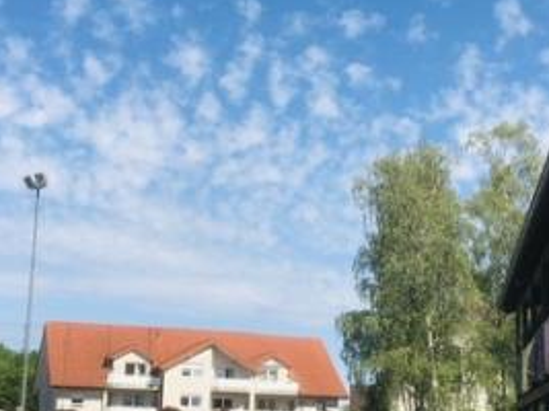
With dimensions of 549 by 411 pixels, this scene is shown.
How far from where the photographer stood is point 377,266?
44.4m

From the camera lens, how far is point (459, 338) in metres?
42.5

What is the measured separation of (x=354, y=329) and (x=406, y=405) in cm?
394

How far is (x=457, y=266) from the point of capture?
42.8 meters

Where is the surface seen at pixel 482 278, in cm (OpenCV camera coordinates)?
(800, 282, 4312)

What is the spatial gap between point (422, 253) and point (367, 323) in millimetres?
3430

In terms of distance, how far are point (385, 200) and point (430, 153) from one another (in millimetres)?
3149

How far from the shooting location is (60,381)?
78485 millimetres

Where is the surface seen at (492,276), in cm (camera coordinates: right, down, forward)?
(835, 272, 4290)

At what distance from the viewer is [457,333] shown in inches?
1671

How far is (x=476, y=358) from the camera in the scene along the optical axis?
137 ft

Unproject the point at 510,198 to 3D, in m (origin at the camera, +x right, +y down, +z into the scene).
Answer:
(9.19, -0.27, 43.62)

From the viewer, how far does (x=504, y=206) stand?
43.4 meters

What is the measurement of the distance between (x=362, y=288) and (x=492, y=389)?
264 inches

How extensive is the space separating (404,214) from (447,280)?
3.12m

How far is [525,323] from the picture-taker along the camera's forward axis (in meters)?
32.4

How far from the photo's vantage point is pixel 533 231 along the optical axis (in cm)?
2091
